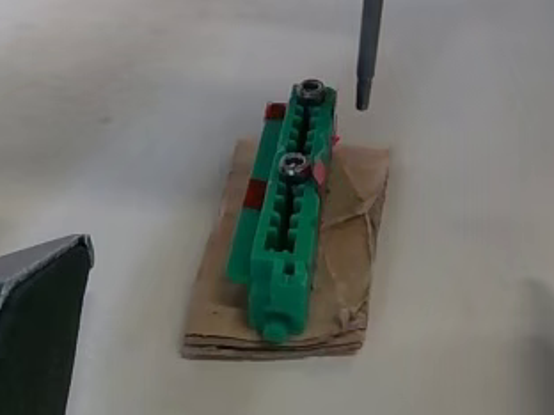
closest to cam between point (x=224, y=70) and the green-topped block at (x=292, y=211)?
the green-topped block at (x=292, y=211)
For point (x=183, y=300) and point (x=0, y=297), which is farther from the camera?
point (x=183, y=300)
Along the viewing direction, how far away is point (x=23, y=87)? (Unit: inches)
6.3 in
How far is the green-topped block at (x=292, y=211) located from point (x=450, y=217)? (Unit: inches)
1.3 in
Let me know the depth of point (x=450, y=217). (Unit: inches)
4.9 in
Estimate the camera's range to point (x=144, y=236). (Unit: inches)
4.9 in
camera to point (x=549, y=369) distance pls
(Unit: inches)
4.0 in
